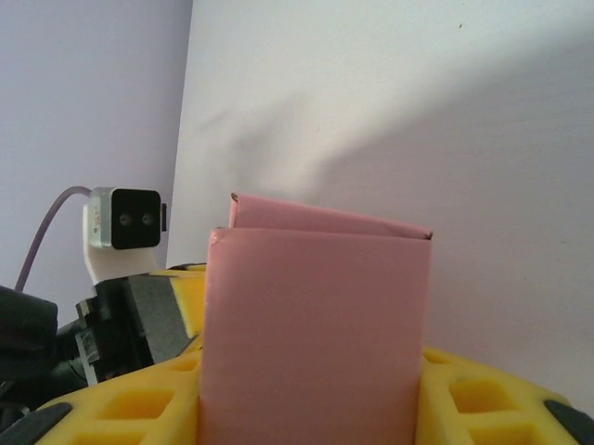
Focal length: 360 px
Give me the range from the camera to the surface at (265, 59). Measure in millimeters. Depth: 323mm.
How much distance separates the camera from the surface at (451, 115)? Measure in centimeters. Approximately 14.7cm.
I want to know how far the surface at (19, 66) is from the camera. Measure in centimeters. Maybe 58.6cm.
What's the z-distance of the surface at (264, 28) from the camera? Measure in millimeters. 334mm.
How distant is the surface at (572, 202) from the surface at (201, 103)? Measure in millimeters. Best guess: 500mm.
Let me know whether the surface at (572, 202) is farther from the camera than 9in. No
